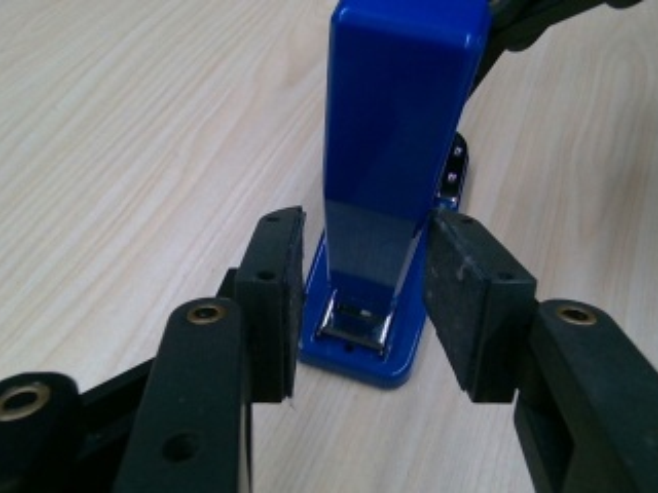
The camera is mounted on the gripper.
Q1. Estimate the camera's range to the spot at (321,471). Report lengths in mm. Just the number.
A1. 155

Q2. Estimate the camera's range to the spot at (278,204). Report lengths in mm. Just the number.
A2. 219

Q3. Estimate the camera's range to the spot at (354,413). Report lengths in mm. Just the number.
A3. 165

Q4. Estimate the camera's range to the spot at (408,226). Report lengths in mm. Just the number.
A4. 95

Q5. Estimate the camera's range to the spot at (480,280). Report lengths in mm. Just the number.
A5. 62

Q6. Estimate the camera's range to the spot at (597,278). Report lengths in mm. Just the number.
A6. 195

